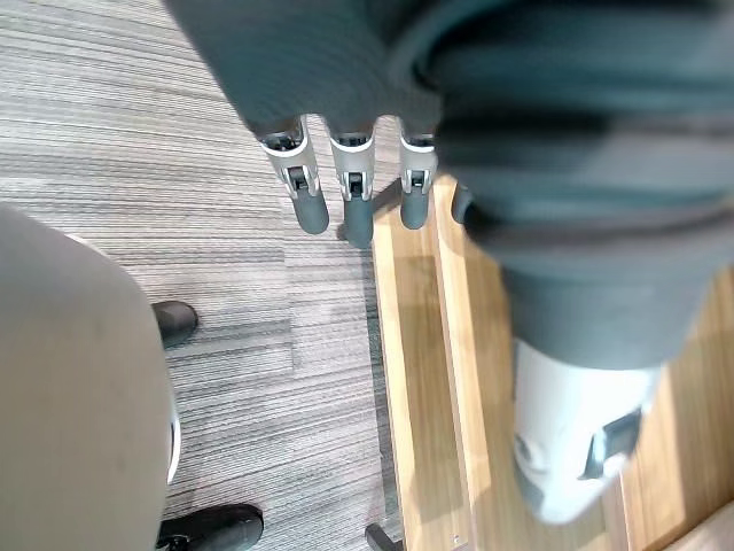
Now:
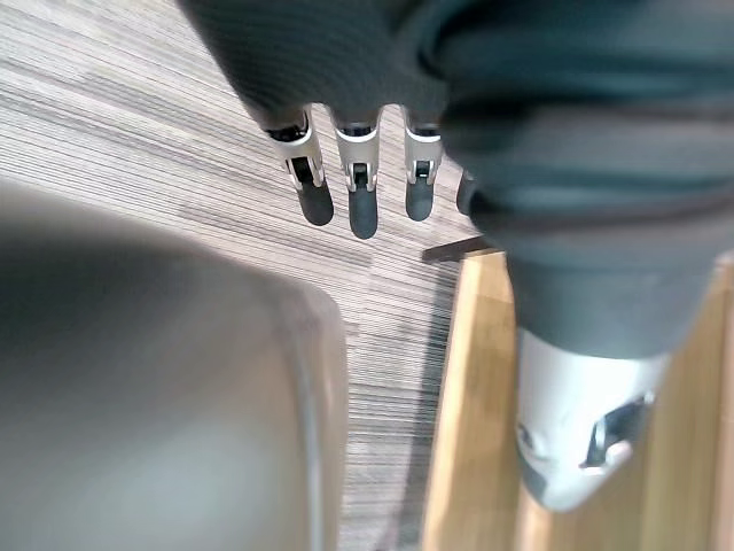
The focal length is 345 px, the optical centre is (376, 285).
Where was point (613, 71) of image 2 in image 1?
on the gripper
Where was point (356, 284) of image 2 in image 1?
[273, 281]
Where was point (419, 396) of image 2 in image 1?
[370, 370]
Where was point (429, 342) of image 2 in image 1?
[368, 316]
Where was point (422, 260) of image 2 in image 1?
[339, 237]
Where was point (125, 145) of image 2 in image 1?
out of view
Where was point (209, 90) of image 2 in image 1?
[49, 127]
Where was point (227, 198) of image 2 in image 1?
[104, 233]
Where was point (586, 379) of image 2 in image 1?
on the gripper
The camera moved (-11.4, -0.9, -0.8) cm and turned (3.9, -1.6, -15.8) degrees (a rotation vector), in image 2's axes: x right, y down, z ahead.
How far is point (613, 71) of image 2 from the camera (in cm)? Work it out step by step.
In image 1: it moves with the camera, so can't triangulate
Depth by eye ≈ 4.0 cm
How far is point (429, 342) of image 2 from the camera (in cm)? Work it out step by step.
In image 1: (368, 316)
Lens distortion: small
Without the rotation = (368, 316) rotated by (-3.9, 1.6, 15.8) degrees = (366, 337)
Shift in x = 366 − 429 = -63 px
Pixels from centre = 366 − 376 = -10 px
Depth = (focal length × move right − pixels from centre × move ahead) ÷ shift = (345 × (-11.4) − (-10) × (-0.8)) ÷ (-63) = (-3933 − 8) ÷ (-63) = -3941 ÷ (-63) = 62.6 cm
